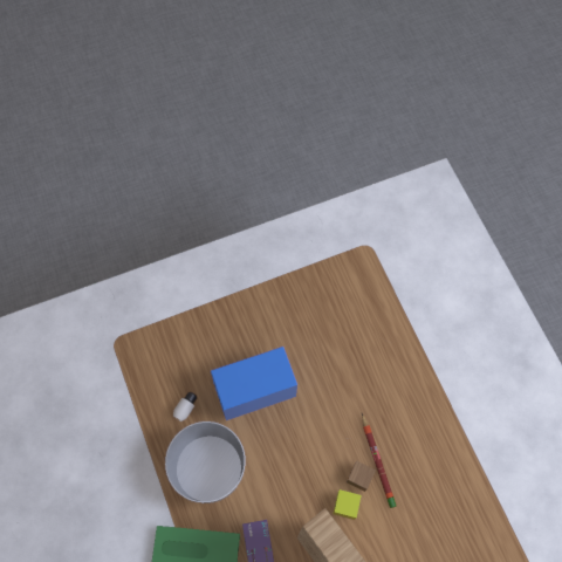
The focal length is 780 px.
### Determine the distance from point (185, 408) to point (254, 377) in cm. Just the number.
11

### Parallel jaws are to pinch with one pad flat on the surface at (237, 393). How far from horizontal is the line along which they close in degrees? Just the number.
90

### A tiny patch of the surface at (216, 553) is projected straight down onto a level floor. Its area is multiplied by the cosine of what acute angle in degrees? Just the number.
0

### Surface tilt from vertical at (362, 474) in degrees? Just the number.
90

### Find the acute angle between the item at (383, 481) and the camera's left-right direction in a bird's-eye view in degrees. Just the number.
74

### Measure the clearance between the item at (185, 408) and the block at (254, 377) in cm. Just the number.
3

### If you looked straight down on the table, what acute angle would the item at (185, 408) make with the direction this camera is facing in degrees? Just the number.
29

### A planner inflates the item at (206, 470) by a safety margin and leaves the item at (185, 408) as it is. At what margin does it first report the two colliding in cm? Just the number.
3

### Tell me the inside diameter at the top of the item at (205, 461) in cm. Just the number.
10

